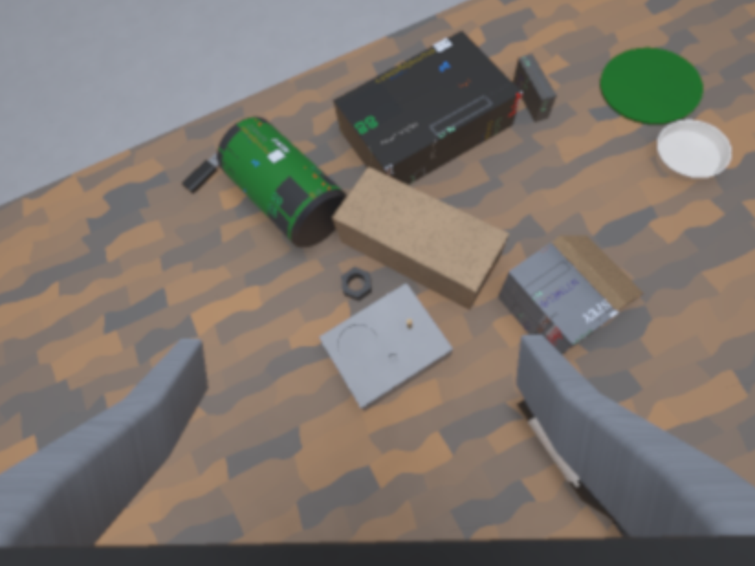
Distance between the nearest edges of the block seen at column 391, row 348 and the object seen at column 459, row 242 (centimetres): 1.3
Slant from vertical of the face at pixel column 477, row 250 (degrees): 90
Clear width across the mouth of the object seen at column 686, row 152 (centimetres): 6.0
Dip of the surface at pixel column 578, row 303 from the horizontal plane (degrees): 0
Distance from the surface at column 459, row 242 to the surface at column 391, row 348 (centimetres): 10.3
